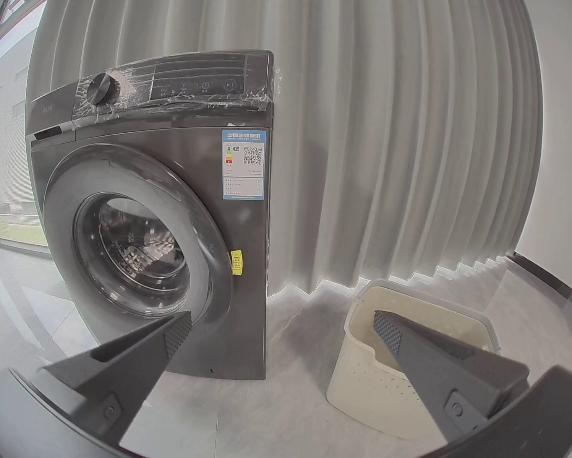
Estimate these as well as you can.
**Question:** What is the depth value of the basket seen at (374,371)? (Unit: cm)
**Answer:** 35.0 cm

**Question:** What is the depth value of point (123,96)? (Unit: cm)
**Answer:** 21.9 cm

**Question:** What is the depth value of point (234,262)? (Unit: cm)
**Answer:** 36.1 cm

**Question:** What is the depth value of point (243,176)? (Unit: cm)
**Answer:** 29.8 cm

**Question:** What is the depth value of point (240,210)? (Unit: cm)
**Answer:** 32.1 cm

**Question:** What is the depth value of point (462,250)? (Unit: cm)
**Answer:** 101.7 cm

